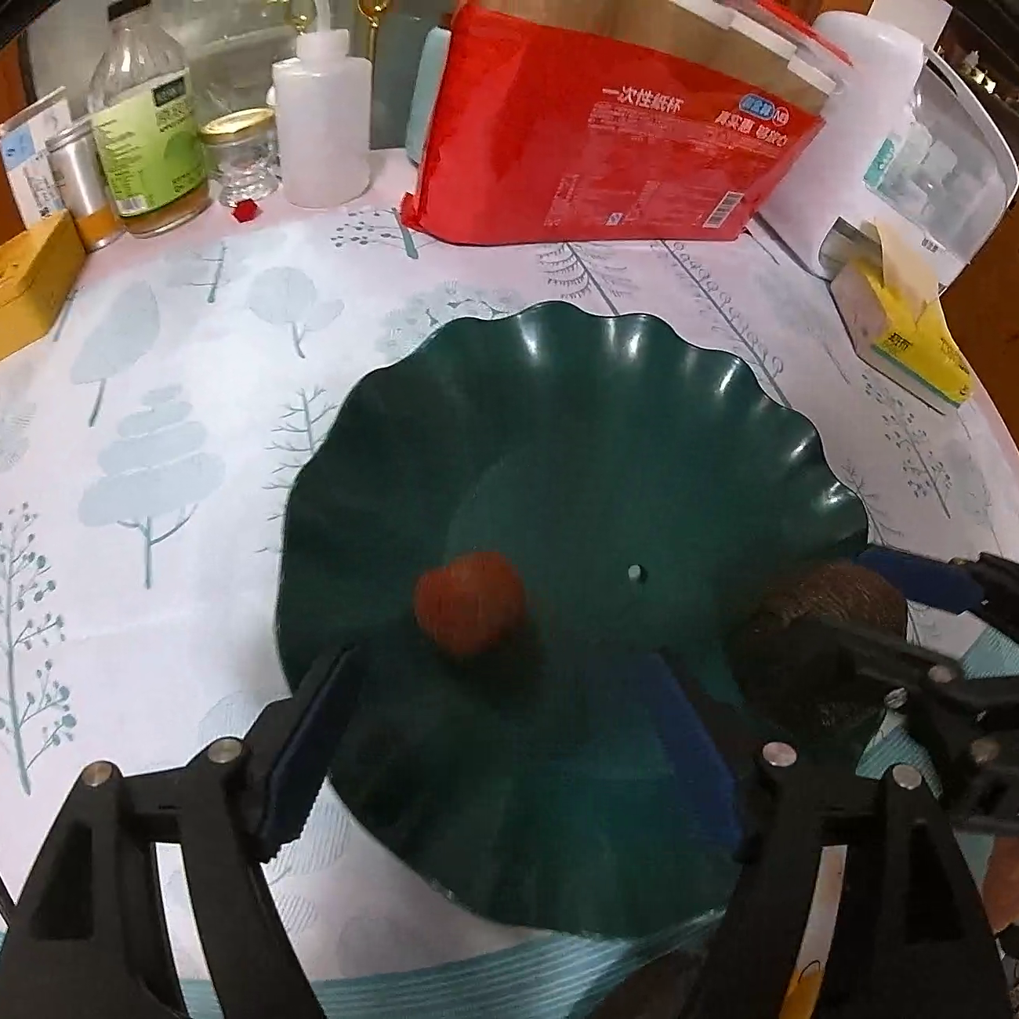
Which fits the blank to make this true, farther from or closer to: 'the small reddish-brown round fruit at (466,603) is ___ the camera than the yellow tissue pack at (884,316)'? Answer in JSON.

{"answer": "closer to"}

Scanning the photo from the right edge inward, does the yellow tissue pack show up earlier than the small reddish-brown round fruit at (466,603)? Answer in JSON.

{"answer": "yes"}

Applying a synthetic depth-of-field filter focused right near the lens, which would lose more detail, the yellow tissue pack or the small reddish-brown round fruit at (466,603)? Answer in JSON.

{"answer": "the yellow tissue pack"}

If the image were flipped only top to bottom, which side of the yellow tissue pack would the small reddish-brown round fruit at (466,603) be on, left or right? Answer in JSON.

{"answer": "left"}

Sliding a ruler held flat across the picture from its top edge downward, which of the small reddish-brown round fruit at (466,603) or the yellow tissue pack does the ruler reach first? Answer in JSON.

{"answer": "the yellow tissue pack"}

